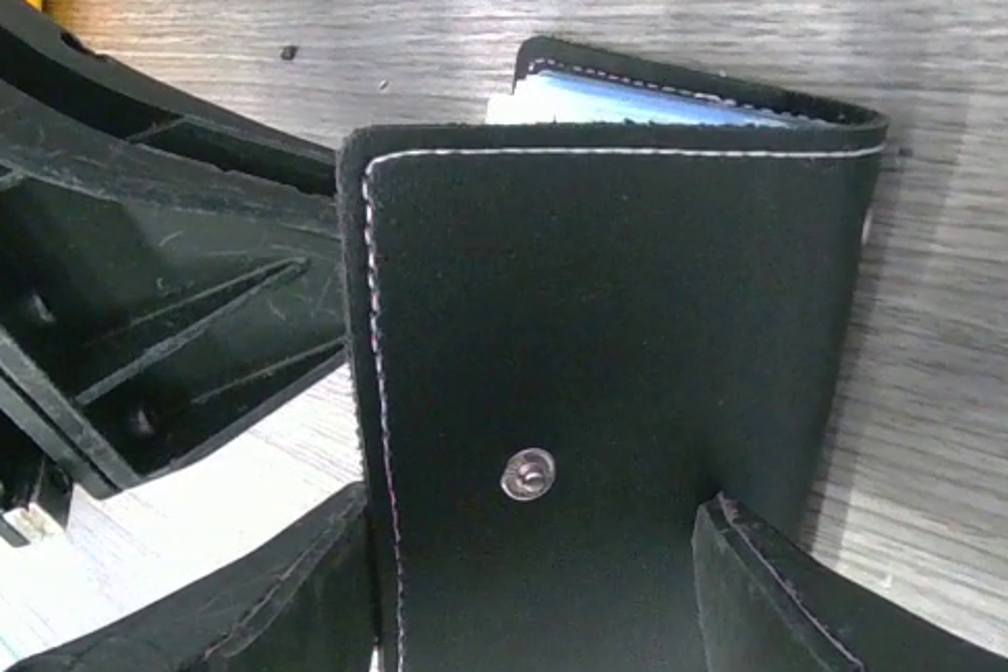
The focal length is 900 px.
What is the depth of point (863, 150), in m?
0.13
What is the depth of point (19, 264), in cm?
14.9
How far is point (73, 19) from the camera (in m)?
0.30
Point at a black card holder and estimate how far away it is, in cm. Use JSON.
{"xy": [604, 268], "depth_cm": 12.5}
